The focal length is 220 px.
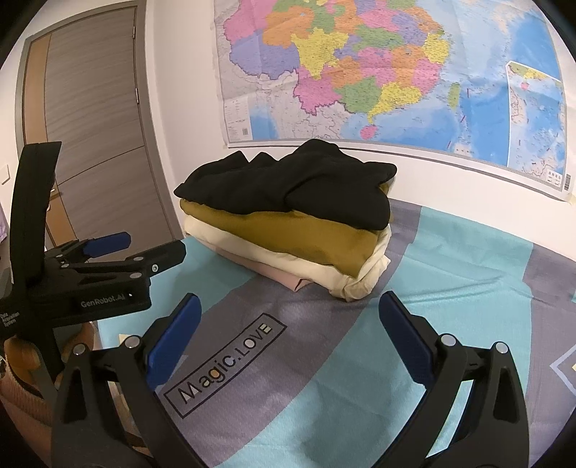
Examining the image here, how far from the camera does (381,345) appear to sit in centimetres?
19.5

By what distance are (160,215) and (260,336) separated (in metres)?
1.293

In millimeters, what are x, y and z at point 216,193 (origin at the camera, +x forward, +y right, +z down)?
(329, -114, -63)

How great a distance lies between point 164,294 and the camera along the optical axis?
0.967 feet

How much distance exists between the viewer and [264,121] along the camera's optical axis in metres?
0.524

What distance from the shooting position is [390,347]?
0.624 feet

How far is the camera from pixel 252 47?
42.1cm

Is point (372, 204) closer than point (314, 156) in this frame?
Yes

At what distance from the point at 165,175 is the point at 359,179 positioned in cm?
128.4

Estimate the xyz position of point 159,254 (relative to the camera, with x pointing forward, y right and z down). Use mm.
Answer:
(130, -87, 13)

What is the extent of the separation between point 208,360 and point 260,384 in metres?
0.064

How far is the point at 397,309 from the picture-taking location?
9.1cm

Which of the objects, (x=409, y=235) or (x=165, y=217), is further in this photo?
(x=165, y=217)

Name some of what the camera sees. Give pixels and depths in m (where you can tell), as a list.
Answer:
- sheet [450,270]: 0.270 m
- door [94,126]

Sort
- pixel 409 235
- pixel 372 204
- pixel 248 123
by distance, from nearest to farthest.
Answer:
pixel 372 204, pixel 409 235, pixel 248 123

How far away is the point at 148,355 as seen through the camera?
0.058 m

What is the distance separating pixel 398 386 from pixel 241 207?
27.6 cm

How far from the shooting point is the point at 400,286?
0.856 ft
